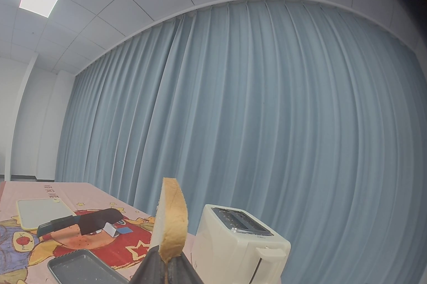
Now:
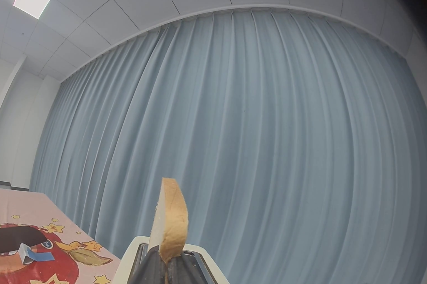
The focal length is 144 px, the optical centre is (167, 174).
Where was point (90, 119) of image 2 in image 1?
[115, 112]
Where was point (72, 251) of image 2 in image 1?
[141, 224]
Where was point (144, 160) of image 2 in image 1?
[175, 147]
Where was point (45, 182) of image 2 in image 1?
[73, 173]
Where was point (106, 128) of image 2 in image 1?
[134, 120]
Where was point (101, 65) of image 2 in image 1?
[117, 57]
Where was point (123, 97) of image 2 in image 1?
[148, 90]
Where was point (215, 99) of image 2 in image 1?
[237, 93]
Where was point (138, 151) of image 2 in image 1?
[169, 139]
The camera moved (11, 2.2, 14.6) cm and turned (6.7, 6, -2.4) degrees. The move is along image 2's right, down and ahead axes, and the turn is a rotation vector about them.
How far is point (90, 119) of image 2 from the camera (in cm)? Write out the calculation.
Match in image 1: (115, 112)
Lens distortion: too large to triangulate
Estimated depth ≈ 141.4 cm
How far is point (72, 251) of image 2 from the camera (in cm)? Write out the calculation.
Match in image 1: (141, 224)
Lens distortion: too large to triangulate
Estimated depth ≈ 33.4 cm
